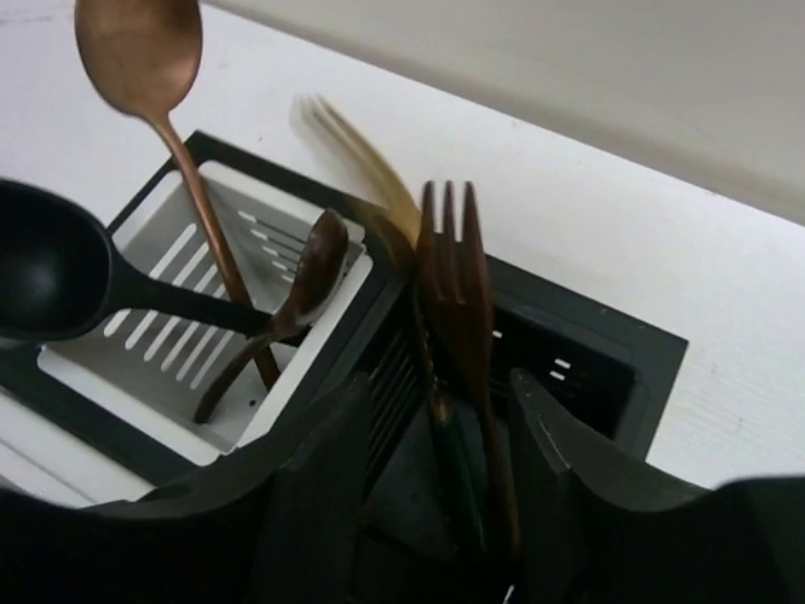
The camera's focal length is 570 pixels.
How much left-right adjustment before the fingers are lined up with the copper spoon located at x=137, y=20? [inches] Round it.
4 to the left
From the tips of the fingers, how far forward along the approach axis is the copper spoon located at x=137, y=20? [inches] Round it. Just the number.
4
Left or right of the claw is the black spoon located at x=67, y=278?
left
